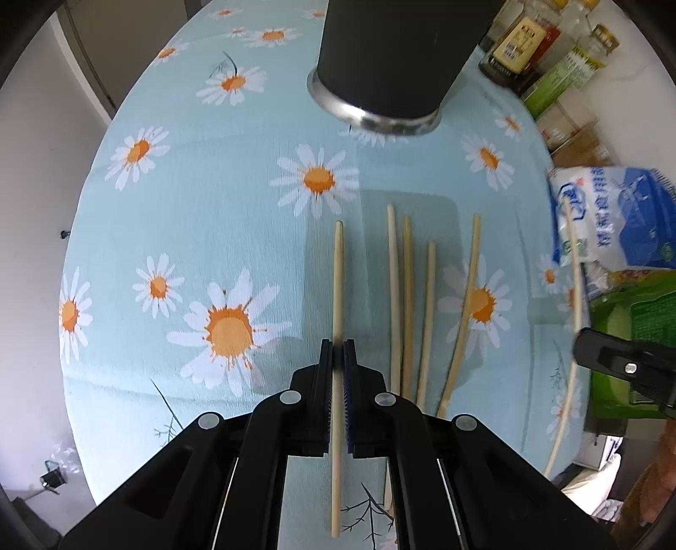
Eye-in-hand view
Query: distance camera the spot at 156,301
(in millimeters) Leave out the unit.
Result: 123
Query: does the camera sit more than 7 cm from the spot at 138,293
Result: Yes.
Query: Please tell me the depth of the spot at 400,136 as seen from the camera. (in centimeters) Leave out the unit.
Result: 17
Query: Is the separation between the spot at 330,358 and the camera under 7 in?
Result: Yes.
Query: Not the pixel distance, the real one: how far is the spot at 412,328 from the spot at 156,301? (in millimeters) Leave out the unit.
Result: 149
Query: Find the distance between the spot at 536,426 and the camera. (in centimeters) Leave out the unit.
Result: 14
